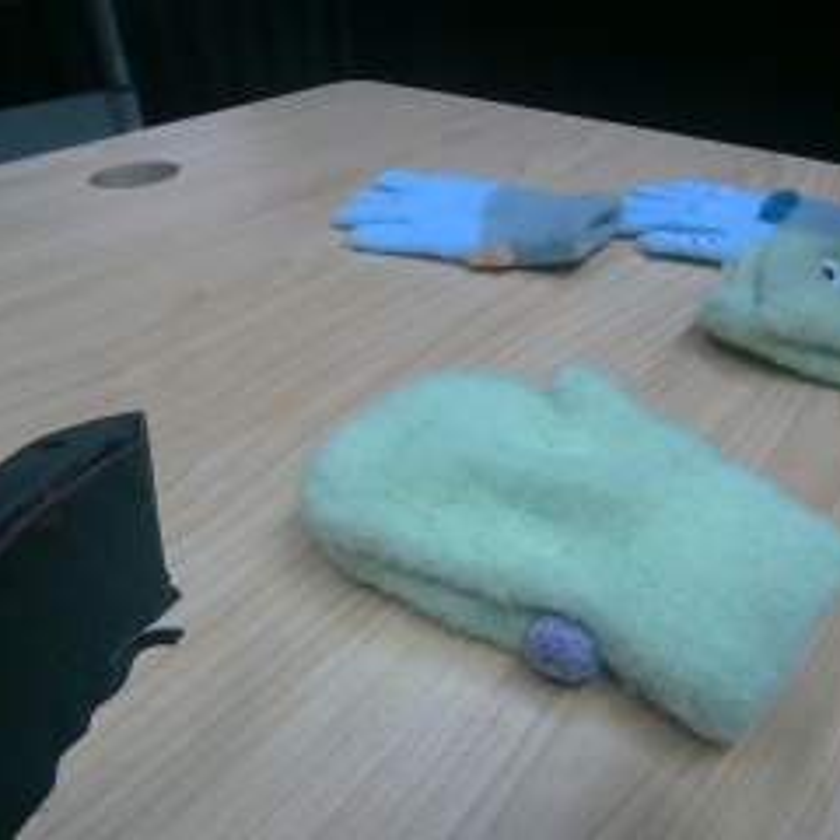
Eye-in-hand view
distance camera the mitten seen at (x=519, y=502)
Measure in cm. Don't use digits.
Sixteen centimetres.
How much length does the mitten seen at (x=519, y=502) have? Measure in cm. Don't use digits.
Eleven centimetres.
